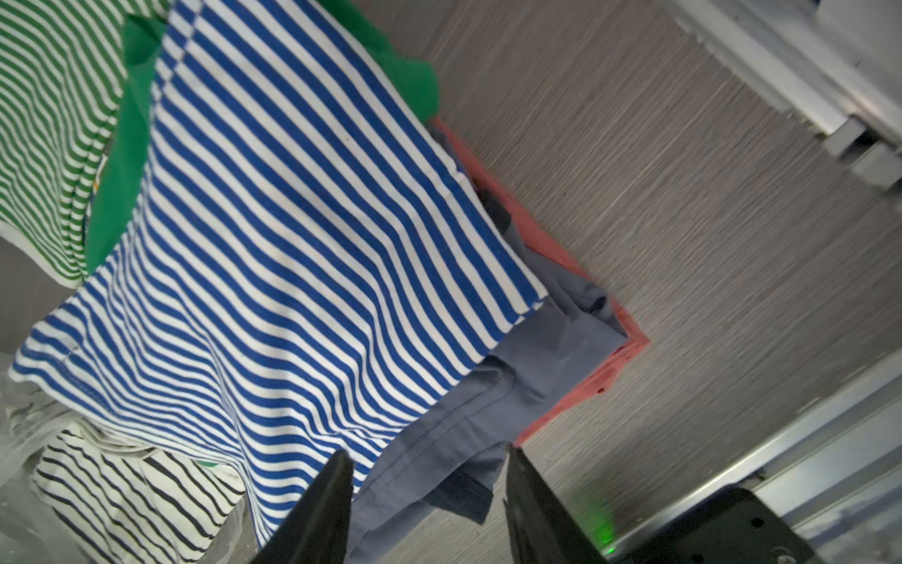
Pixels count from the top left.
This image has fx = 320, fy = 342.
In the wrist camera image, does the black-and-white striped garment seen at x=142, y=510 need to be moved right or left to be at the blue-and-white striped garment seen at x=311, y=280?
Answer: Right
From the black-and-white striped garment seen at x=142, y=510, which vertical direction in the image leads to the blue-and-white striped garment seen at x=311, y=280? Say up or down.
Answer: Up
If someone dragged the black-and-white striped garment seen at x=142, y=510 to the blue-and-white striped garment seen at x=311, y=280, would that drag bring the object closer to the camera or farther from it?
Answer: Closer
